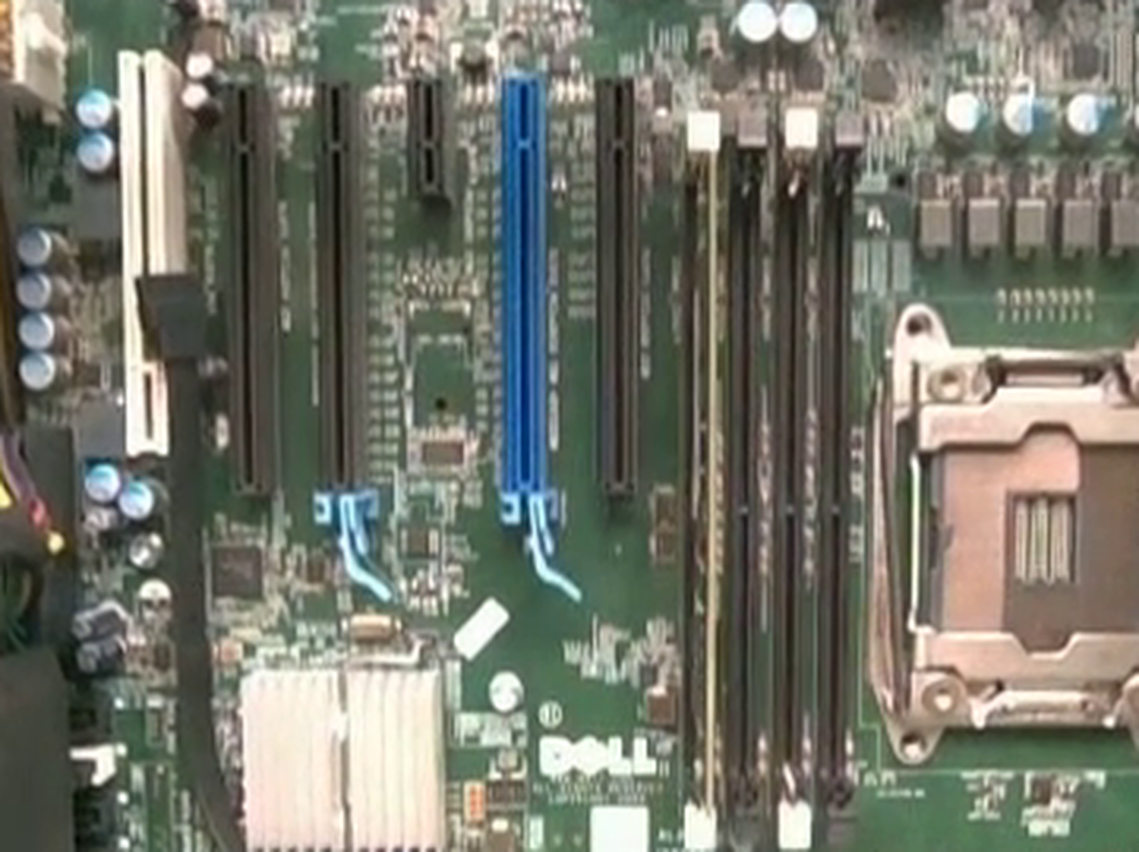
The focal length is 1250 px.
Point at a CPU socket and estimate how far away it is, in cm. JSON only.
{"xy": [1042, 481], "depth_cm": 27.7}
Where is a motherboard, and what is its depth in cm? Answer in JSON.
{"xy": [746, 490], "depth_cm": 27.9}
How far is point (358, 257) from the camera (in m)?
0.27
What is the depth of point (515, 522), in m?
0.27
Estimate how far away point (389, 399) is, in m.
0.28
